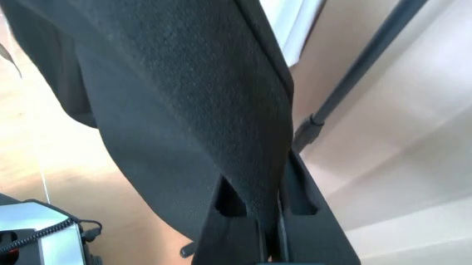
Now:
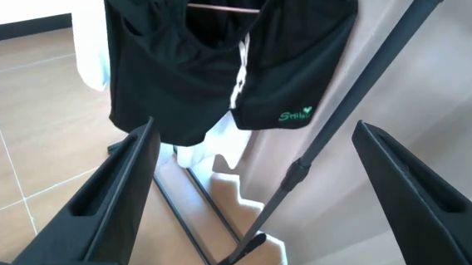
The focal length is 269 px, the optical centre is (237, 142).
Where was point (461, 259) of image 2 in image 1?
on the gripper
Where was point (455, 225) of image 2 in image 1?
on the gripper
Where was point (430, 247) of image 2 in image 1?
on the gripper
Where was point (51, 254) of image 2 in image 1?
on the gripper
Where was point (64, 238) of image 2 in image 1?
on the gripper
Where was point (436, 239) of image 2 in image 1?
on the gripper
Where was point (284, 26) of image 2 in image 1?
out of view
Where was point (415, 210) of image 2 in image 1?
on the gripper
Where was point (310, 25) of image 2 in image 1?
out of view
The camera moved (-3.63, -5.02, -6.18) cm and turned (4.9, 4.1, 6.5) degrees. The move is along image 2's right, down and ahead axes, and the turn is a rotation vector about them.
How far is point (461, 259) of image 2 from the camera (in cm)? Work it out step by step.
In image 1: it moves with the camera, so can't triangulate
Estimated depth ≈ 7.7 cm
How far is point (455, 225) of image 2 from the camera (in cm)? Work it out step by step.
In image 1: it moves with the camera, so can't triangulate
Estimated depth ≈ 8.4 cm
